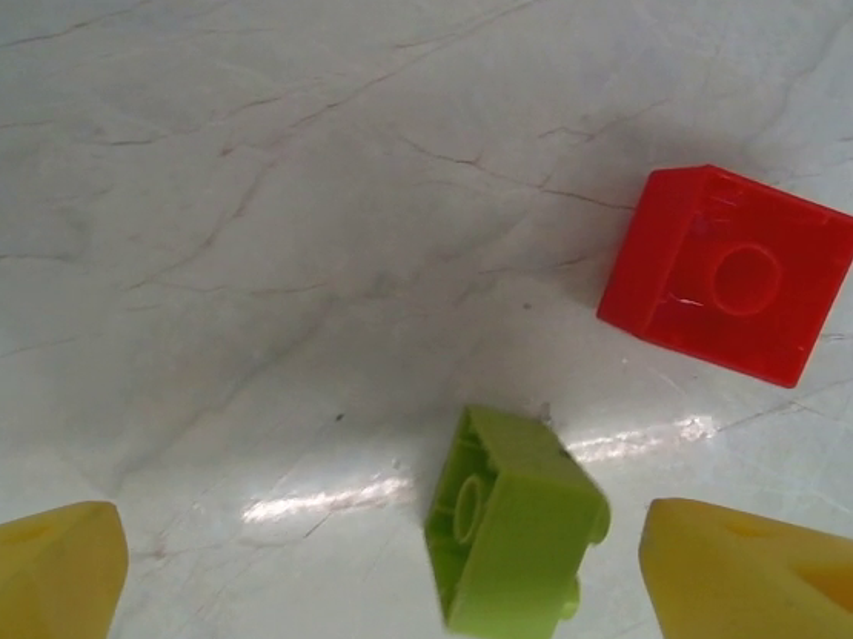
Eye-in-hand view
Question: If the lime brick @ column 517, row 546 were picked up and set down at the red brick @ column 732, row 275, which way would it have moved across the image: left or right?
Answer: right

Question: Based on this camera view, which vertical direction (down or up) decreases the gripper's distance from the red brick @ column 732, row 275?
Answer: up

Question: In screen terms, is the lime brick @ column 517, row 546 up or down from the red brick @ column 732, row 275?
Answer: down

